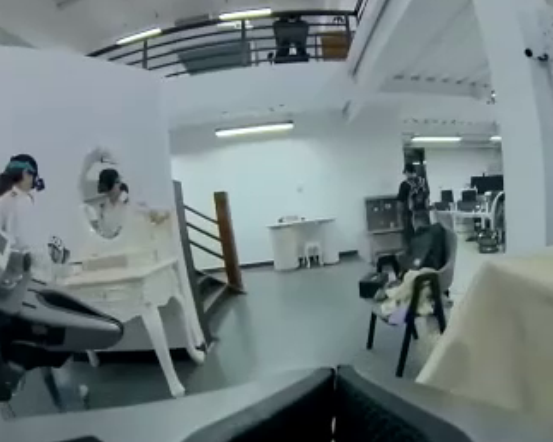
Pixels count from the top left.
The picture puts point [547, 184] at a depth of 0.61 m.
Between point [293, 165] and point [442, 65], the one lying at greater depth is point [293, 165].
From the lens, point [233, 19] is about 3.21 m away.
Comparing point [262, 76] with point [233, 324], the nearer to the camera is point [233, 324].
